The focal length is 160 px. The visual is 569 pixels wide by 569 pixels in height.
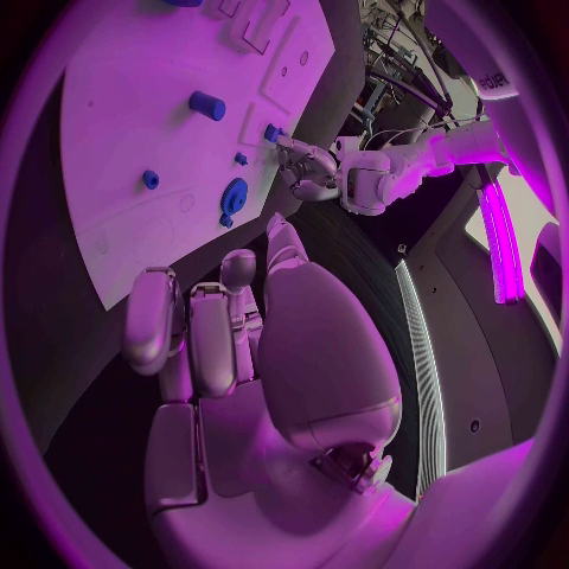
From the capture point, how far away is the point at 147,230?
5.93 inches

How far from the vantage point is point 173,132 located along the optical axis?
103 millimetres

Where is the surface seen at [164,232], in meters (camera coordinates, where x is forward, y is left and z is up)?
(0.178, 0.155, 0.056)

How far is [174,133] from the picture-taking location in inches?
4.14

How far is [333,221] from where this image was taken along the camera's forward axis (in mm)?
2091

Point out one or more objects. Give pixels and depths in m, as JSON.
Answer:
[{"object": "gear", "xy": [236, 193], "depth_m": 0.256}]

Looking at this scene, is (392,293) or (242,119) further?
(392,293)

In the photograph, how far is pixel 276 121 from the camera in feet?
0.735

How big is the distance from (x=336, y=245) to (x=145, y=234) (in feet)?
5.933

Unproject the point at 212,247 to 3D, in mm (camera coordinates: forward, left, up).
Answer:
(323, 143, 64)

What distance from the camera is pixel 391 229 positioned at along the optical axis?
8.237 feet

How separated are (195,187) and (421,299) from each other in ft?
8.528

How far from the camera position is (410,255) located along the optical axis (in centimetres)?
241.7

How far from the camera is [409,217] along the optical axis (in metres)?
2.343

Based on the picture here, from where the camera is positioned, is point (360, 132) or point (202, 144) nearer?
point (202, 144)

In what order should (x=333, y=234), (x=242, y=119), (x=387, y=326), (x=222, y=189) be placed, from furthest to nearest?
1. (x=333, y=234)
2. (x=387, y=326)
3. (x=222, y=189)
4. (x=242, y=119)

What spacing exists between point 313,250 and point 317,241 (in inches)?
6.72

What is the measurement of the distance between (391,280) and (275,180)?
251.6 centimetres
